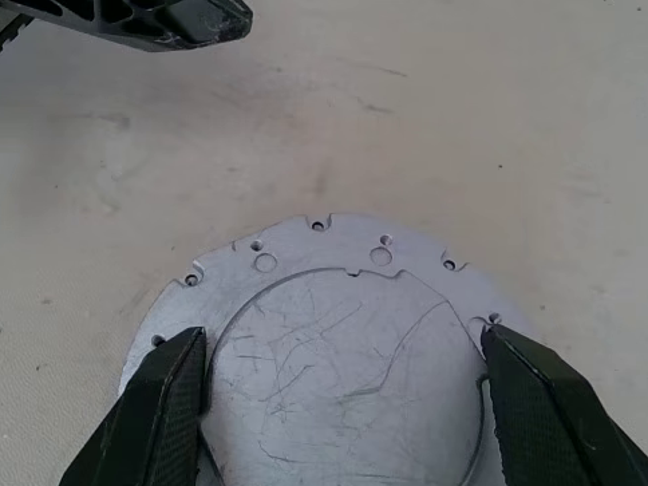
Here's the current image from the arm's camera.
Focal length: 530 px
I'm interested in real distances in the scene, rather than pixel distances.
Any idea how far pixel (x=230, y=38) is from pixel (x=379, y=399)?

10.6 cm.

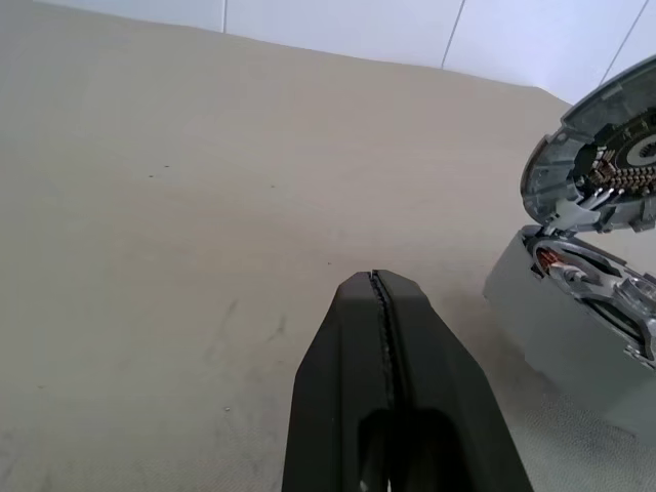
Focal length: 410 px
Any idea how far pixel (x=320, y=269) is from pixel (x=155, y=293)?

7.4 cm.

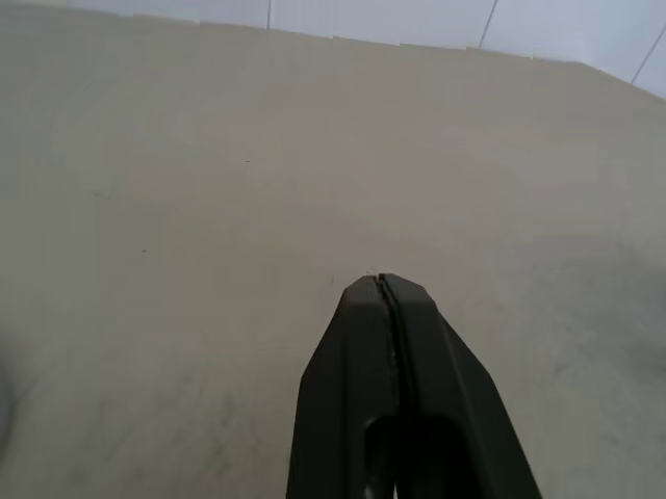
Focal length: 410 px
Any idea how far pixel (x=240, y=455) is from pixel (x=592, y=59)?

101.5 cm.

